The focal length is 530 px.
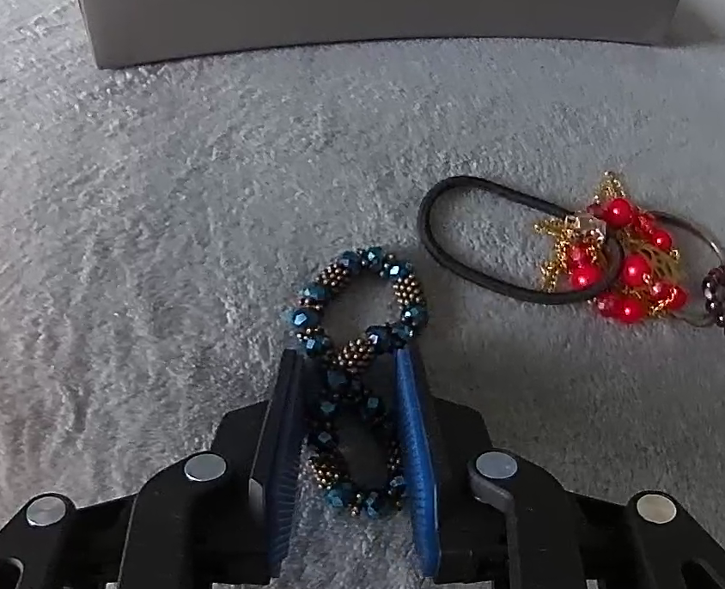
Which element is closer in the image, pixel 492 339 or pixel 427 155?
pixel 492 339

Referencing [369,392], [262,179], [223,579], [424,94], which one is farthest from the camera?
[424,94]

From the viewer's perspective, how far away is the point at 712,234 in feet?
0.549

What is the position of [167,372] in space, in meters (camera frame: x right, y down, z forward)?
(-0.047, 0.019, 0.121)

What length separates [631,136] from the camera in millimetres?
191

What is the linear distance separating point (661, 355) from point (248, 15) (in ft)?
0.602

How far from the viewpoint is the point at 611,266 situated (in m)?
0.143

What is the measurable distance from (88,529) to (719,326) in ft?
0.581

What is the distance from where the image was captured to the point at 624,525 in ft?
0.218

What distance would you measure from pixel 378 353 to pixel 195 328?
0.046m

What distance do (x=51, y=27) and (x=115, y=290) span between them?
0.519 feet

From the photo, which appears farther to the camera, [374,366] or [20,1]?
[20,1]

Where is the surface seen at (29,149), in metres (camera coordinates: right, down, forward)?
(-0.116, -0.047, 0.152)

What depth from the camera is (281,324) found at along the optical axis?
0.434 ft

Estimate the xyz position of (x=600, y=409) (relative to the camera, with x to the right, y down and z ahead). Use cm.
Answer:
(6.2, 3.1, 12.7)

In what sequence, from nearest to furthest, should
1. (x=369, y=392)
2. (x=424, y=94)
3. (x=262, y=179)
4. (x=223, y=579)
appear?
(x=223, y=579) < (x=369, y=392) < (x=262, y=179) < (x=424, y=94)

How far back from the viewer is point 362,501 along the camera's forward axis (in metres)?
0.109

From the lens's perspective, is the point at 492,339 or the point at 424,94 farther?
the point at 424,94

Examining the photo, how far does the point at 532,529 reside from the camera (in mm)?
65

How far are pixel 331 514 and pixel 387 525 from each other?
12 millimetres

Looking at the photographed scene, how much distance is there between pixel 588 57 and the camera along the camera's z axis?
0.220 m

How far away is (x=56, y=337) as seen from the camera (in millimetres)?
121

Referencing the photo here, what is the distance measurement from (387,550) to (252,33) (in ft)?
0.592
